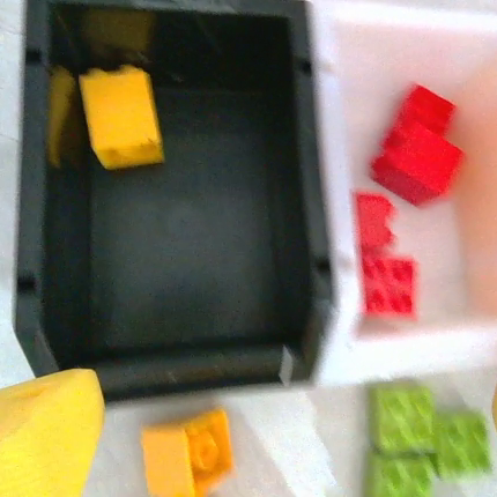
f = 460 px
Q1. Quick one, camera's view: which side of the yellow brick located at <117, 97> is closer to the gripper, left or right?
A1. Right.

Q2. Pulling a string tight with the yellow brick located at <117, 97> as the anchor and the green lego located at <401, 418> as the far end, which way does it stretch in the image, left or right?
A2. Right.

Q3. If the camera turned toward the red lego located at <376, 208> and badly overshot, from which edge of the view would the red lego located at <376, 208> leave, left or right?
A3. Left.

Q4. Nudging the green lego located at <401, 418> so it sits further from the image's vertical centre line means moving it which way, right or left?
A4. Right.

